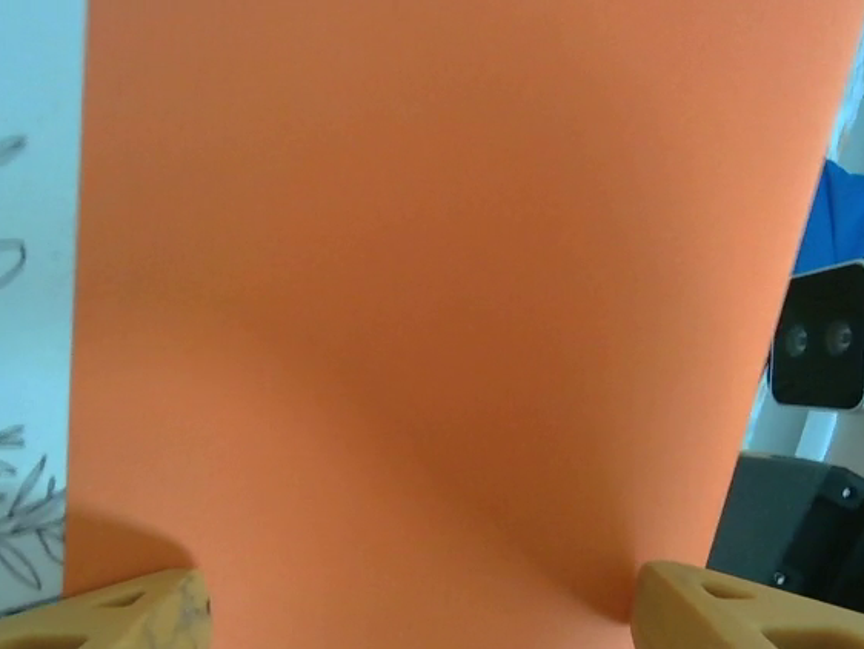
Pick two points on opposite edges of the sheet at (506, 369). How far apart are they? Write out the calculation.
Real span: about 10.4 cm
Edges: (73, 369), (760, 369)
Span in the image = 760 - 73 = 687 px
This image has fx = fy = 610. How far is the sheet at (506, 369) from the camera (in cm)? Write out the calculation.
Depth = focal length * real span / span in the image = 610 * 10.4 / 687 = 9.2 cm
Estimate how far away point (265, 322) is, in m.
0.082
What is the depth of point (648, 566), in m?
0.088
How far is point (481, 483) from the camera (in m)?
0.095
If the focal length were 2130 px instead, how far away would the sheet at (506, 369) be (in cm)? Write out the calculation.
Depth = focal length * real span / span in the image = 2130 * 10.4 / 687 = 32.2 cm
